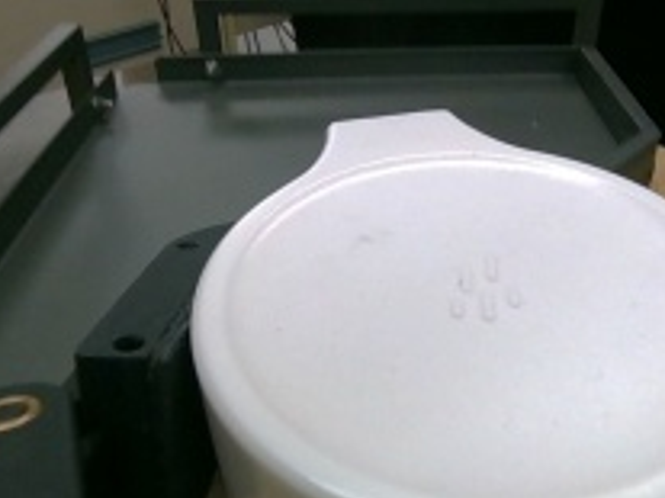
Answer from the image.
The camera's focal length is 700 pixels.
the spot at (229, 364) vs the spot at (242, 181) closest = the spot at (229, 364)
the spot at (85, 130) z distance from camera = 38 centimeters
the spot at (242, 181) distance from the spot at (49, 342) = 12 centimeters
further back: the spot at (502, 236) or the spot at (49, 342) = the spot at (49, 342)
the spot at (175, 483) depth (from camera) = 7 centimeters
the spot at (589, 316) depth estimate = 7 centimeters
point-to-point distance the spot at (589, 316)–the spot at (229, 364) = 4 centimeters
